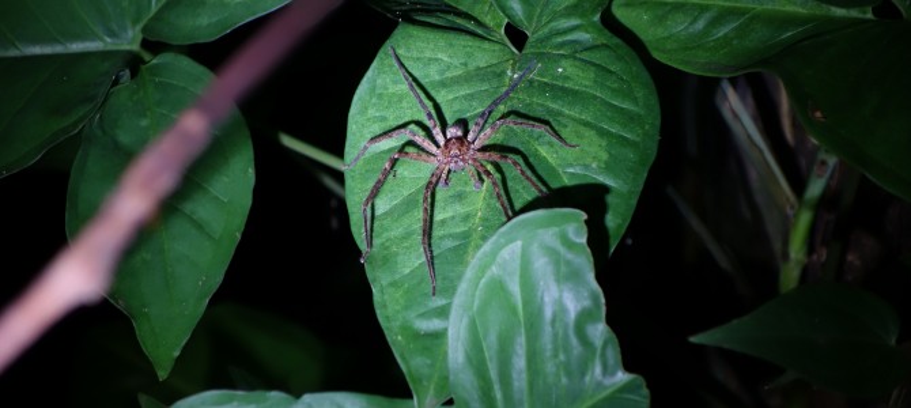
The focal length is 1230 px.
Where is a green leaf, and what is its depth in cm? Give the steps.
Position in the image: (181, 221)
Opposite edges: (159, 57), (165, 376)
Size in pixels = sqrt((165 - 159)^2 + (376 - 57)^2) = 319 px
Actual size ≈ 12.6 cm
Depth = focal length * actual size / size in pixels = 1230 * 12.6 / 319 = 48.6 cm
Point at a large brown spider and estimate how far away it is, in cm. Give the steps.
Position in the image: (449, 158)
Opposite edges: (365, 221), (533, 68)
Size in pixels = sqrt((533 - 365)^2 + (221 - 68)^2) = 227 px
Actual size ≈ 9.6 cm
Depth = focal length * actual size / size in pixels = 1230 * 9.6 / 227 = 52.0 cm
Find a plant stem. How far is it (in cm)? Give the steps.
Position in the image: (805, 221)
Opposite edges: (782, 293), (826, 150)
Size in pixels = sqrt((826 - 782)^2 + (293 - 150)^2) = 150 px
Actual size ≈ 7.5 cm
Depth = focal length * actual size / size in pixels = 1230 * 7.5 / 150 = 61.5 cm
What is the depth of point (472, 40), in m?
0.505
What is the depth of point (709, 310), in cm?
71.6
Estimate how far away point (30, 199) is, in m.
0.666
